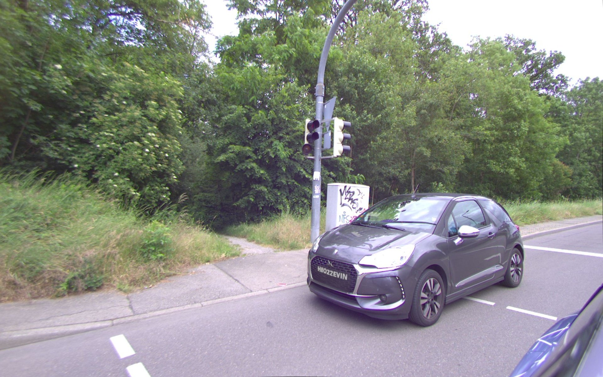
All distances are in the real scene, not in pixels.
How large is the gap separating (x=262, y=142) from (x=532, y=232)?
9.68 metres

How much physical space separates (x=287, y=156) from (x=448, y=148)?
9.50m

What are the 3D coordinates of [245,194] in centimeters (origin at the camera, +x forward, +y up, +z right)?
(1288, -39, -214)

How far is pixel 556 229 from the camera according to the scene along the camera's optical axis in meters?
11.5

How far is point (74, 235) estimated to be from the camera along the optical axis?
186 inches

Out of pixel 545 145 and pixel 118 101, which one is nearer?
pixel 118 101

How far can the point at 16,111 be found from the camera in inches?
263

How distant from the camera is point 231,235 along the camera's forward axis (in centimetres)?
1089

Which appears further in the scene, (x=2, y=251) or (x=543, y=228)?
(x=543, y=228)

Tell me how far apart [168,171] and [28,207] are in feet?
11.7

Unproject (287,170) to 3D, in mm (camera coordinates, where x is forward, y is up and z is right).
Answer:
(11837, 529, -379)

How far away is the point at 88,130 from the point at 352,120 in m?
9.06

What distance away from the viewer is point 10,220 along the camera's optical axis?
454 centimetres

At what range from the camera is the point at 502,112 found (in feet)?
74.3

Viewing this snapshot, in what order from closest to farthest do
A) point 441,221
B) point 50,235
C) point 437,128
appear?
point 441,221
point 50,235
point 437,128

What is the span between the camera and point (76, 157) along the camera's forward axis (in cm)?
732

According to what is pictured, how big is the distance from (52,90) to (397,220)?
7575mm

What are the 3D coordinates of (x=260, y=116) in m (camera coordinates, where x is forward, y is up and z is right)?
(10.91, 2.30, -1.31)

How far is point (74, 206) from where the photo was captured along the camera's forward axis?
5.60m

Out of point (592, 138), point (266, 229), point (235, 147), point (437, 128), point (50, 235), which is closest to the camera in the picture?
point (50, 235)

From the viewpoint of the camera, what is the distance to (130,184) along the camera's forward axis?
25.8 feet

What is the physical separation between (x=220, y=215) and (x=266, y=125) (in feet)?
35.9

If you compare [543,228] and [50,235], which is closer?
[50,235]
